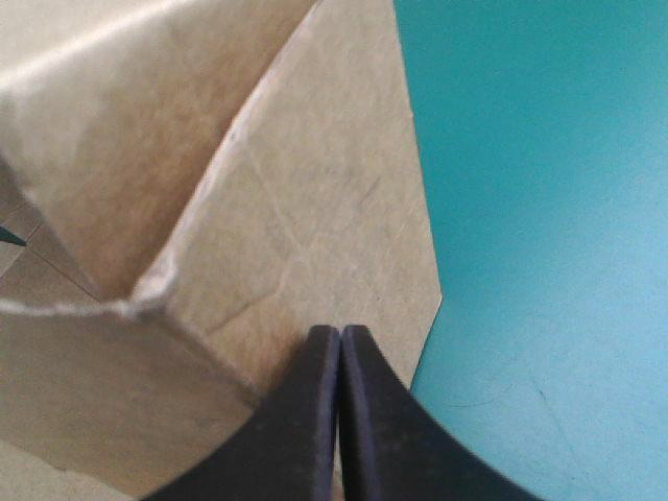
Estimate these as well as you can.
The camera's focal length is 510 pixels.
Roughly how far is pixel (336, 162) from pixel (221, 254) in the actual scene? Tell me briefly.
As the crow flies, pixel (336, 162) to pixel (221, 254) is 4.5 cm.
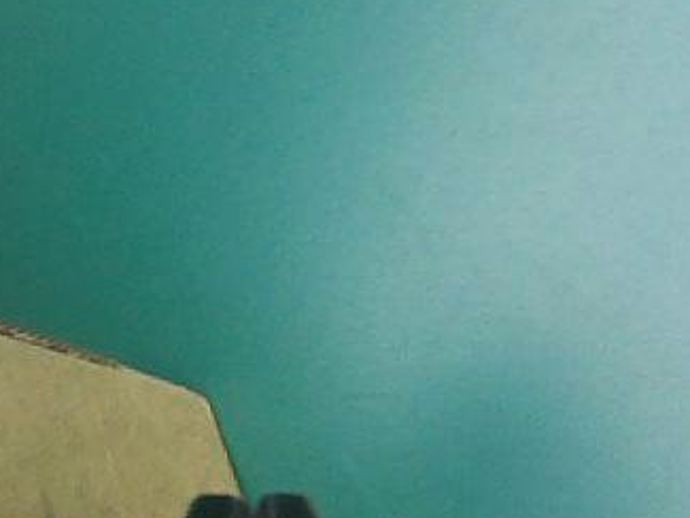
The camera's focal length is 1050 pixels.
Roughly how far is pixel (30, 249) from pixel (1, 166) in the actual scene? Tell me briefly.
As the crow flies, pixel (30, 249) to pixel (1, 166) is 2.6 cm.
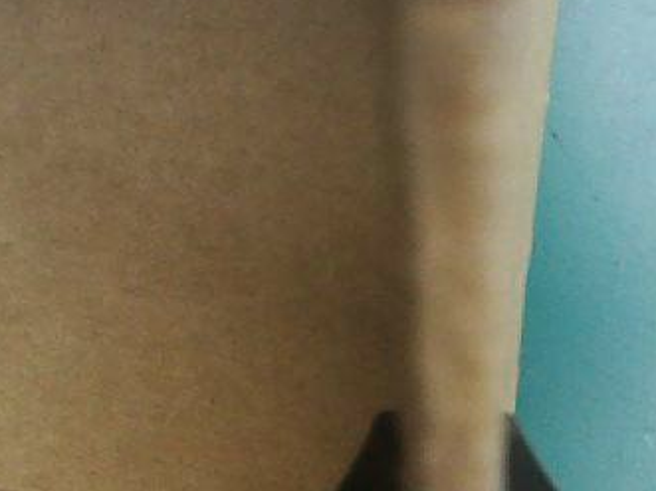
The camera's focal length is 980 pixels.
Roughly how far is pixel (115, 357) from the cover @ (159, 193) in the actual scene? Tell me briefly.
As the crow flies, pixel (115, 357) to the cover @ (159, 193) is 3.9 cm.
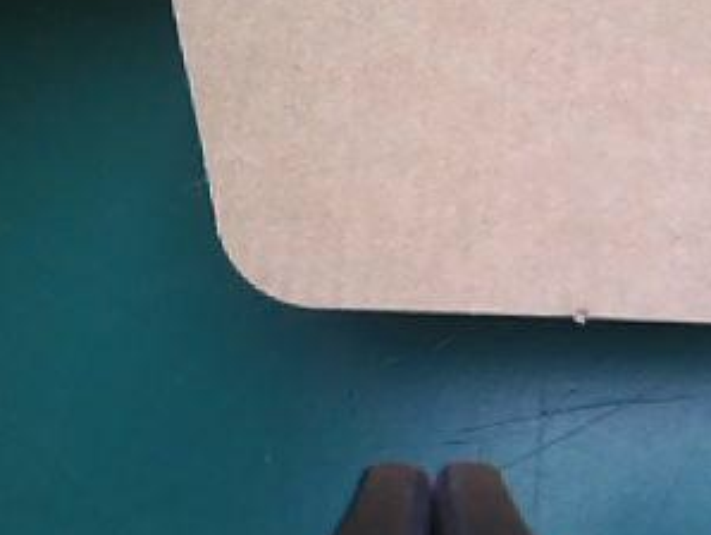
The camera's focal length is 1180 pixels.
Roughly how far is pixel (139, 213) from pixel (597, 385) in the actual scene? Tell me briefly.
As the crow flies, pixel (139, 213) to pixel (597, 385) is 10.8 cm.
